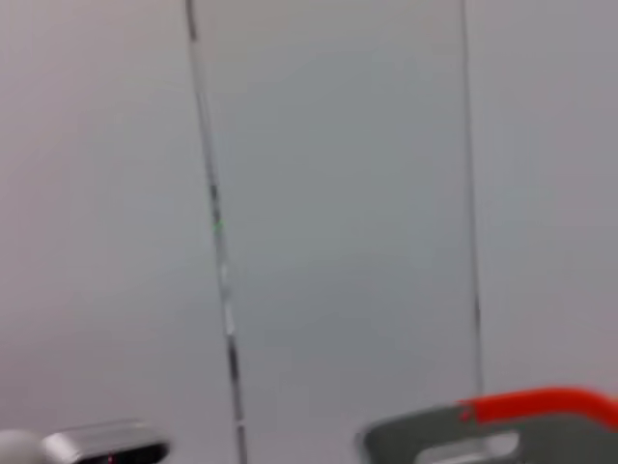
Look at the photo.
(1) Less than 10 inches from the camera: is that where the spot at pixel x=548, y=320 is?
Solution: Nope.
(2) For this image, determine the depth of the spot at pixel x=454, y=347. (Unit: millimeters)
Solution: 853 millimeters.
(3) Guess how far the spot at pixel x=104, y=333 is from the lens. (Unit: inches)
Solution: 30.6 inches.
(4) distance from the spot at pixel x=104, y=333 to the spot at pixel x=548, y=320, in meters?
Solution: 0.570 meters.
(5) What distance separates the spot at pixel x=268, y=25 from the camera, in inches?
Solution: 28.8 inches.
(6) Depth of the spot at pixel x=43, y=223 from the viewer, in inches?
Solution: 29.3 inches.
